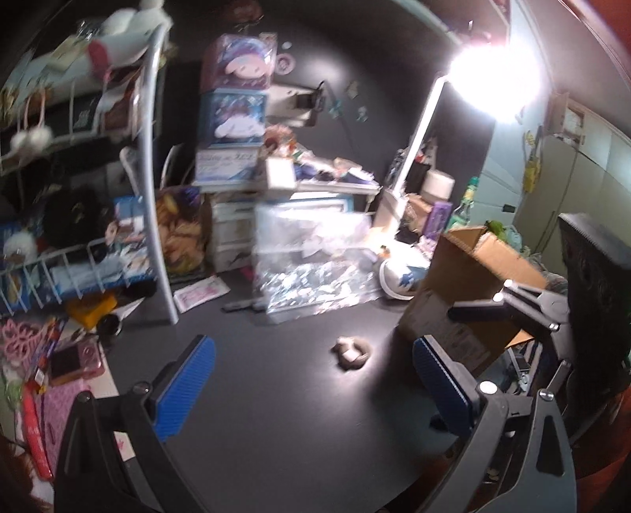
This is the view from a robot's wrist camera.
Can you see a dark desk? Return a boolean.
true
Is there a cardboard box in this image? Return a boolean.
true
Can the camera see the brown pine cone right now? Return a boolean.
false
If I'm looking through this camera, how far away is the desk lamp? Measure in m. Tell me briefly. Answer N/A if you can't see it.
It's about 0.436m away.
